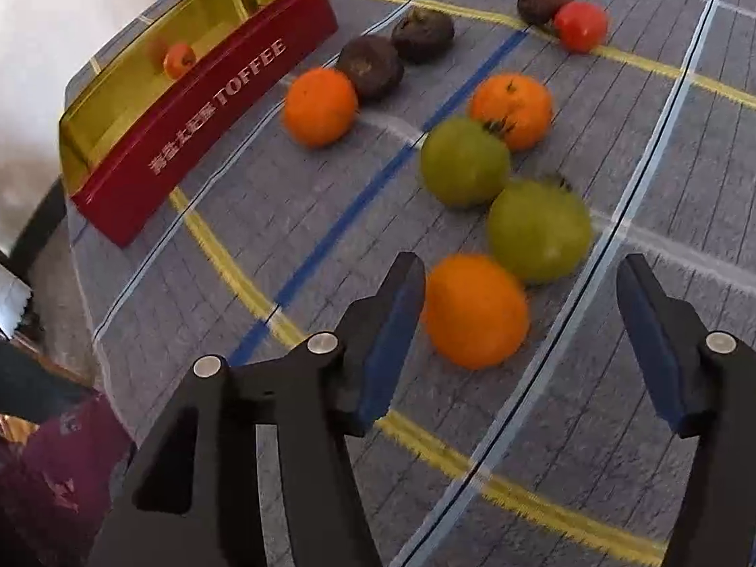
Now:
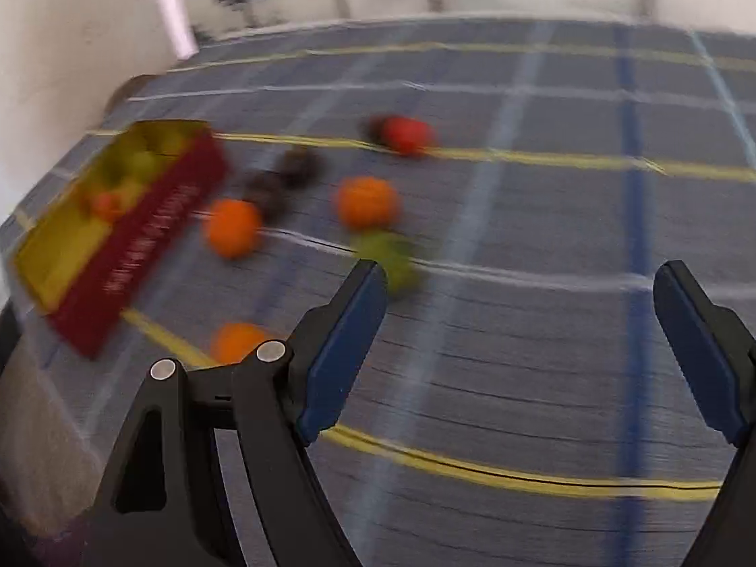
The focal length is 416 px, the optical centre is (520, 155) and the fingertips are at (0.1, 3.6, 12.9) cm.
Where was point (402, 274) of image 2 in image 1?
[541, 219]
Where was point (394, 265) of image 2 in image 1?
[530, 204]
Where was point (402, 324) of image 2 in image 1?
[528, 297]
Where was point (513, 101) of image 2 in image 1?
[700, 10]
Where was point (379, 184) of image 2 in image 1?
[526, 83]
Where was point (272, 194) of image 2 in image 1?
[383, 67]
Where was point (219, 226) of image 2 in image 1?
[304, 102]
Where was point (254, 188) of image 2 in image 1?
[360, 55]
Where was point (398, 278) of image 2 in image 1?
[533, 224]
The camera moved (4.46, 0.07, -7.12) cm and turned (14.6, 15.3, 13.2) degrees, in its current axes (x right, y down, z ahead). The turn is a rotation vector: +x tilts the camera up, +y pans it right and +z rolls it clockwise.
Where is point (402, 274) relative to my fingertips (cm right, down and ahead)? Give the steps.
Match in image 1: (541, 219)
Lens distortion: small
Without the rotation = (541, 219) rotated by (-14.6, -15.3, -13.2) degrees = (455, 343)
Disparity in y = 343 − 274 = 69 px
Pixels from centre = 343 − 155 = 188 px
Depth = (focal length × move down − pixels from centre × move ahead) ÷ disparity = (416 × 0.07 − 188 × (-7.12)) ÷ 69 = (29.12 − (-1338.56)) ÷ 69 = 1367.68 ÷ 69 = 19.8 cm
Right of the camera ≈ -6.0 cm
Down from the camera ≈ 6.0 cm
Offset = (right, down, depth) − fingertips = (-6.0, 6.0, 19.8) − (0.1, 3.6, 12.9) = (-6.1, 2.4, 6.9) cm
Would closing now pinch that exact spot? no
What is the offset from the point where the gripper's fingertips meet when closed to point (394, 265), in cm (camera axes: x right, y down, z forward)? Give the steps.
Match in image 1: (530, 204)
Lens distortion: too large to triangulate
Depth ≈ 19.9 cm
Right of the camera ≈ -6.4 cm
Down from the camera ≈ 5.6 cm
Offset = (right, down, depth) − fingertips = (-6.4, 5.6, 19.9) − (0.1, 3.6, 12.9) = (-6.5, 2.0, 7.0) cm
Would closing now pinch that exact spot? no
